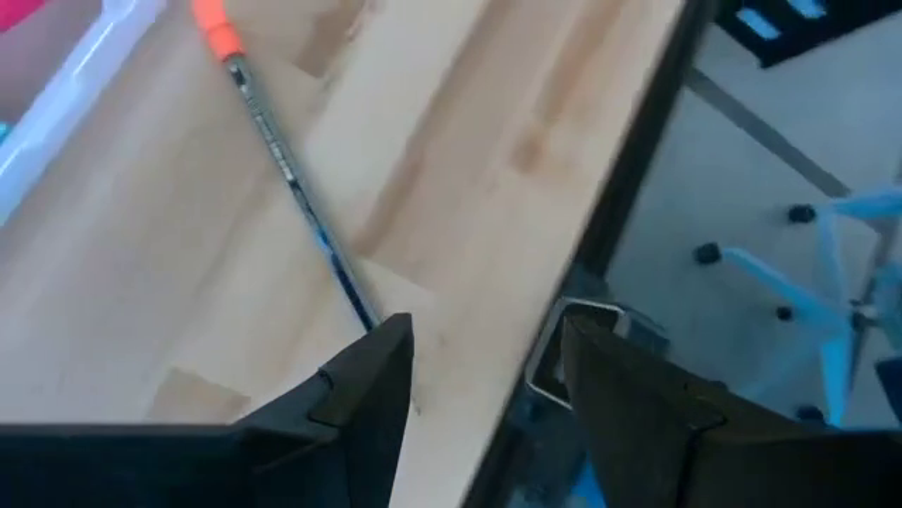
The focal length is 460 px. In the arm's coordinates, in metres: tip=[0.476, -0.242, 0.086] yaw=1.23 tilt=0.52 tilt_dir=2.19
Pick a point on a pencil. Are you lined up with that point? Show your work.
Pencil: pixel (283, 157)
Going straight down, the gripper lands at: (411, 317)
Offset right in the image ≈ -0.054 m
Offset up in the image ≈ 0.065 m
Image right, in the arm's axes = (cos(yaw), sin(yaw)) = (cos(1.23), sin(1.23)) = (0.334, 0.942)
Image up, in the arm's axes = (-sin(yaw), cos(yaw)) = (-0.942, 0.334)
Move = offset right * image right + offset up * image up = -0.054 * (0.334, 0.942) + 0.065 * (-0.942, 0.334) = (-0.079, -0.029) m
New position = tip + move = (0.476, -0.242) + (-0.079, -0.029) = (0.397, -0.271) m
Distance to move = sqrt((-0.079)^2 + (-0.029)^2) = 0.084 m
Lined up (within 0.02 m)? 0.084 >= 0.02, so no
